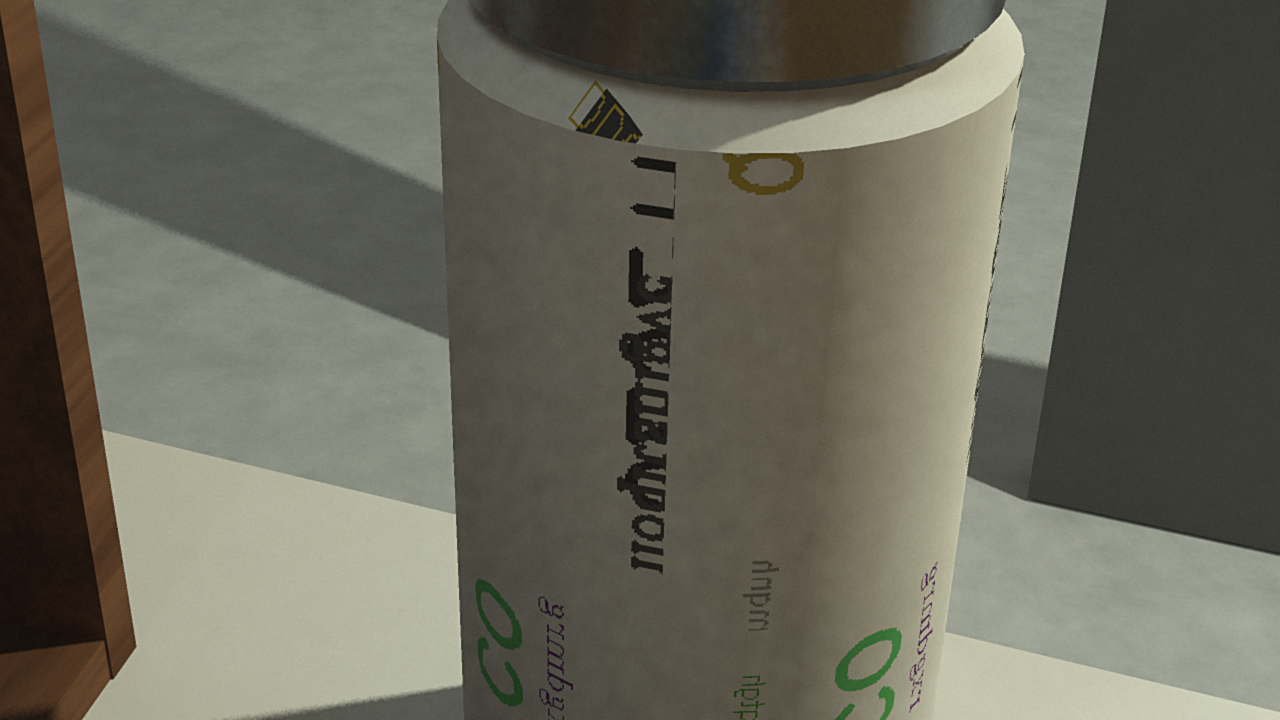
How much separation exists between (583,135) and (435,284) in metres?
1.794

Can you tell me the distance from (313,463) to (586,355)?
1515mm

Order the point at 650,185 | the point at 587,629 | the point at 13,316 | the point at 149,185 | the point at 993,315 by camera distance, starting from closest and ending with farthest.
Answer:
the point at 650,185
the point at 587,629
the point at 13,316
the point at 993,315
the point at 149,185

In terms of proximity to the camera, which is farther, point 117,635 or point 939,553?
point 117,635

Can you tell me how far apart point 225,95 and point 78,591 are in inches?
84.55

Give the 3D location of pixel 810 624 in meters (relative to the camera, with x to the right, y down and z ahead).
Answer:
(0.022, 0.034, 0.239)

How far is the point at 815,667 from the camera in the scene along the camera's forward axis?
243 millimetres

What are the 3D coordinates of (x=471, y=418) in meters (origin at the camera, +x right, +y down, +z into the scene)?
(-0.022, 0.008, 0.243)

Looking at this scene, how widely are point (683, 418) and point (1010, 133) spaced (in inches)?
2.07

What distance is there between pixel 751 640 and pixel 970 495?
147.4cm

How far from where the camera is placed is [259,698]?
32.1 cm

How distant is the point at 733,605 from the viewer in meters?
0.235

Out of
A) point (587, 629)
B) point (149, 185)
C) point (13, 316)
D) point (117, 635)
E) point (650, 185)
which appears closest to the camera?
point (650, 185)

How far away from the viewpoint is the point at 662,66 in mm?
201

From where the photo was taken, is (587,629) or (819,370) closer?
(819,370)

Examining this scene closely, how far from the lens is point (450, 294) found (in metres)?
0.242

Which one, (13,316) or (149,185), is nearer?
(13,316)

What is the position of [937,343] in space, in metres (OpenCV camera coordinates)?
(0.036, -0.002, 0.227)

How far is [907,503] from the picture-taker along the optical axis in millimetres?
238

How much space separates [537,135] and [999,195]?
5.9cm

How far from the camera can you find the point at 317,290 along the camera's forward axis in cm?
197.0

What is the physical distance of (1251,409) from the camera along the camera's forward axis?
1555 millimetres

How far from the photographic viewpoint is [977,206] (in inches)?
8.74
